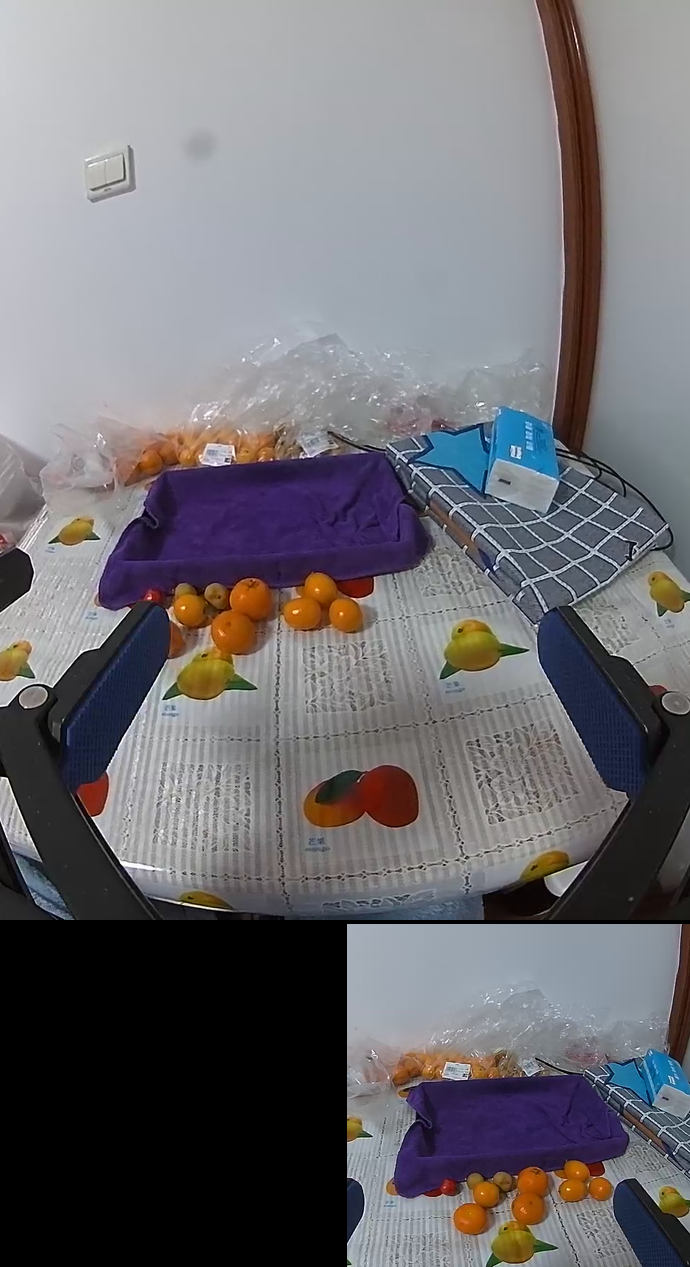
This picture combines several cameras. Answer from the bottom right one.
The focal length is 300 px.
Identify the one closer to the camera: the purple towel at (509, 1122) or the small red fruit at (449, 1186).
The small red fruit sits closer.

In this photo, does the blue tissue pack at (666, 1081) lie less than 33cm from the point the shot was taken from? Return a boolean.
False

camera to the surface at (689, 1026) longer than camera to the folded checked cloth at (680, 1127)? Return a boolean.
True

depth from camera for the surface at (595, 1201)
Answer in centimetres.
About 39.4cm.

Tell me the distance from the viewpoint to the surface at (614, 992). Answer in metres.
That's 0.732m.

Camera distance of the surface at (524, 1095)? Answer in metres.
Roughly 0.588m from the viewpoint.

